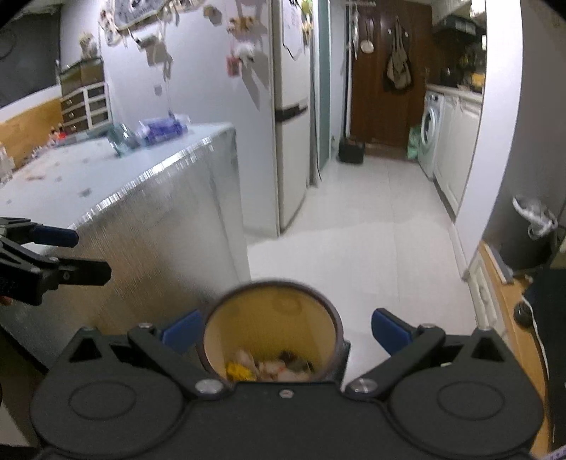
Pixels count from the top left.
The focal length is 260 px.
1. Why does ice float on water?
Ice floats because it is less dense than liquid water.
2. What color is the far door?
The far door is dark brown.
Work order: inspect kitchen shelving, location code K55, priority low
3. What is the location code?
K55
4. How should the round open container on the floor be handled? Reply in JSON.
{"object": "round open container", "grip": "hold firmly by the rim", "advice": "keep it upright so the contents don't spill"}
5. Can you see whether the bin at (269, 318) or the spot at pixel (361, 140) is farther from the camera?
the spot at pixel (361, 140)
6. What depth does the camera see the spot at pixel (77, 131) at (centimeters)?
approximately 115.3 cm
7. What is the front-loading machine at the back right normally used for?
Washing clothes
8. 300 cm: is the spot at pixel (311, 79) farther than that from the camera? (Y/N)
N
